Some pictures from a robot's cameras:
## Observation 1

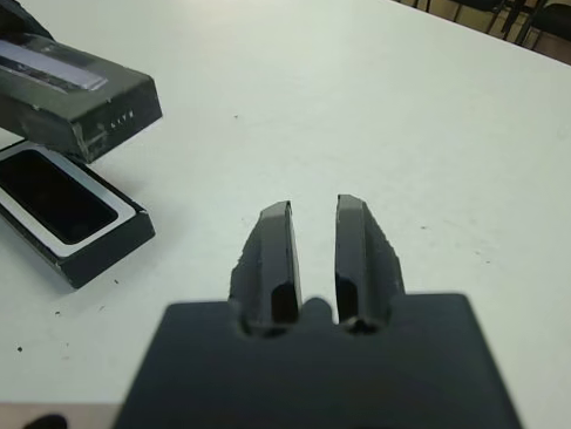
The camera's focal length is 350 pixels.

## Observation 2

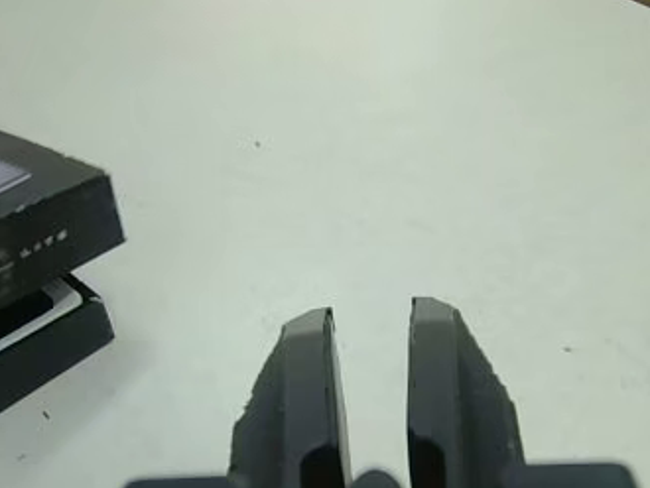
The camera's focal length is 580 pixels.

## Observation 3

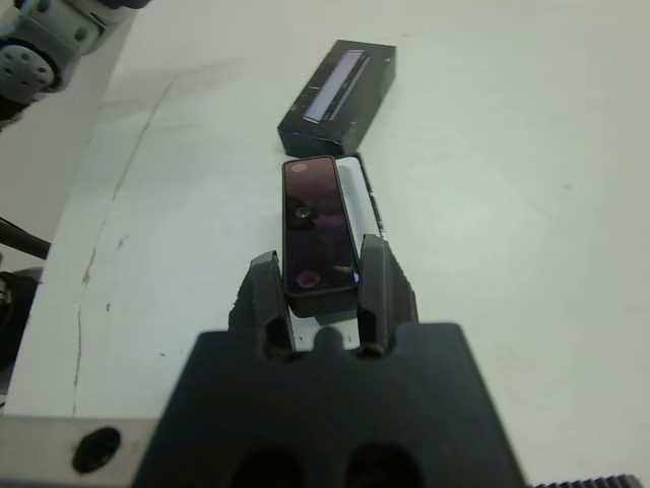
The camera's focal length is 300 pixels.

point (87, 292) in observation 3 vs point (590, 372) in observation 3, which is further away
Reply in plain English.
Point (87, 292) in observation 3, it's more distant.
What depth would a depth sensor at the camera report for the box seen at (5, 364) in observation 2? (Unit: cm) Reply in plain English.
It's 18.5 centimeters away.
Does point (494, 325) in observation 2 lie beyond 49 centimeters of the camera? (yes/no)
no
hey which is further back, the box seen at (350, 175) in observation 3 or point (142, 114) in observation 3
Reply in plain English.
The more distant is point (142, 114) in observation 3.
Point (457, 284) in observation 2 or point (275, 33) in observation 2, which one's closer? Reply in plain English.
Going with point (457, 284) in observation 2.
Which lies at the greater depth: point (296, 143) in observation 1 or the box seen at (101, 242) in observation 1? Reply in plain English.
Point (296, 143) in observation 1 sits farther back.
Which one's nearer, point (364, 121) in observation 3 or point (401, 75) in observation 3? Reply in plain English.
It looks like point (364, 121) in observation 3 is nearer.
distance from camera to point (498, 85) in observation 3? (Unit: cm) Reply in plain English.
Around 25.0 centimeters.
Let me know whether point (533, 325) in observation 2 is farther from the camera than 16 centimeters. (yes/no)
yes
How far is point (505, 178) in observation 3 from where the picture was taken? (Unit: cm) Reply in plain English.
It's 20.8 centimeters away.
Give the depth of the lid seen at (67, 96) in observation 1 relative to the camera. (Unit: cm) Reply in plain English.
The camera is 17.9 centimeters from the lid seen at (67, 96) in observation 1.
